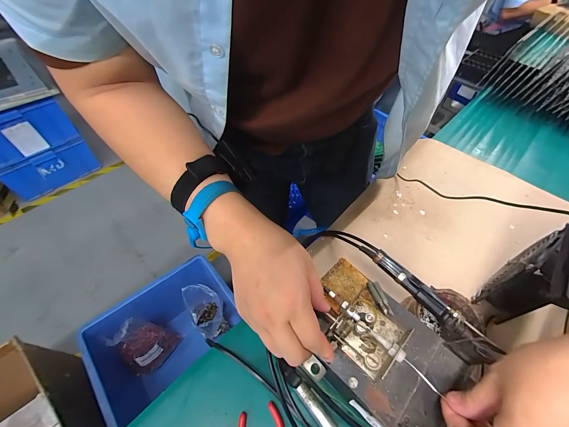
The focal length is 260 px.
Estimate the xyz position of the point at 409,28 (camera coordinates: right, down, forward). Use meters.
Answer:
(0.093, -0.138, 0.196)

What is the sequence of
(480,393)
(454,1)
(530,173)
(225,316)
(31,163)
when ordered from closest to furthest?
(454,1) < (480,393) < (530,173) < (225,316) < (31,163)

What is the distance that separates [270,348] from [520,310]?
1.078ft

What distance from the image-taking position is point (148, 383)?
88.4 centimetres

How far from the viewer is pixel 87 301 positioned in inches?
42.74

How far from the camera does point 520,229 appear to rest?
18.46 inches

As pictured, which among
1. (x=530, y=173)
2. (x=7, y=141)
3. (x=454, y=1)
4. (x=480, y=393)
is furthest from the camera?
(x=7, y=141)

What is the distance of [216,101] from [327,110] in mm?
118

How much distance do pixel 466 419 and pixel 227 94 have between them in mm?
360

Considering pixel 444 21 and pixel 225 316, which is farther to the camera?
pixel 225 316

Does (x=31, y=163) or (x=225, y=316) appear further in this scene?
(x=31, y=163)

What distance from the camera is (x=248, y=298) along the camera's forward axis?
0.251 m

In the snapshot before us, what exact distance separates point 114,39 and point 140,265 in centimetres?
113.8

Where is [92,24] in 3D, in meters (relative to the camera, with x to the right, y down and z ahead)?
(-0.163, -0.161, 0.224)

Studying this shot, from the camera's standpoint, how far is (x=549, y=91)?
25.50 inches

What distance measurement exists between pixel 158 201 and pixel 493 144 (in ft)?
4.400

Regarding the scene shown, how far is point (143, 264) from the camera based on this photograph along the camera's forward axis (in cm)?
119.9

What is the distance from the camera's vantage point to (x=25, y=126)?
1.168 metres

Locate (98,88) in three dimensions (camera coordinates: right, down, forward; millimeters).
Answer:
(-195, -131, 277)

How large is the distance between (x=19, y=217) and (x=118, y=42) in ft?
5.432

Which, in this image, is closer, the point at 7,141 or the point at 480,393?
the point at 480,393

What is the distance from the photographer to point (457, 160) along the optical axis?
581 mm

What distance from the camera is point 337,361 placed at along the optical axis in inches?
10.79
